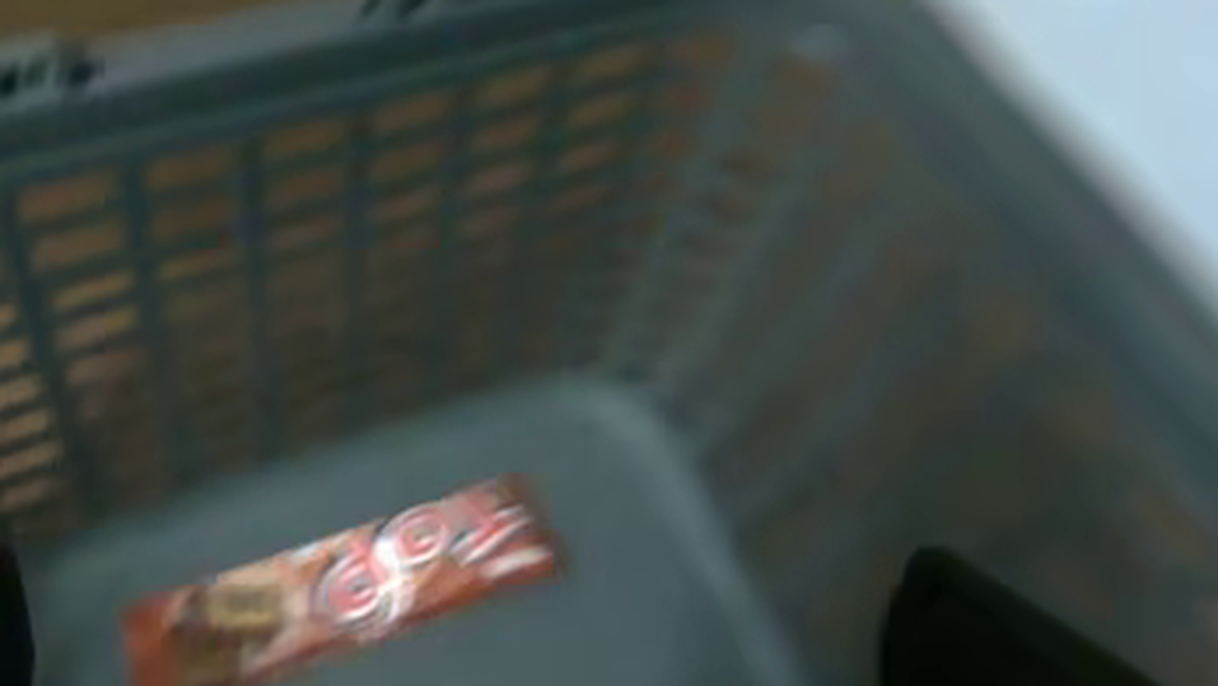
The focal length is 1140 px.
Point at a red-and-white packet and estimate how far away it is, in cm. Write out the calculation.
Location: (225, 631)
Edge pixels: (132, 666), (539, 525)
Size in the image = √((539 − 132)² + (666 − 525)²) = 431 px
Real size ≈ 17.0 cm
Depth = focal length × real size ÷ size in the image = 1140 × 17.0 ÷ 431 = 45.0 cm
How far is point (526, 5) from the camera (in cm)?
35.4
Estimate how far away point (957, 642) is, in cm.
8.2
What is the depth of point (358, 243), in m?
0.399
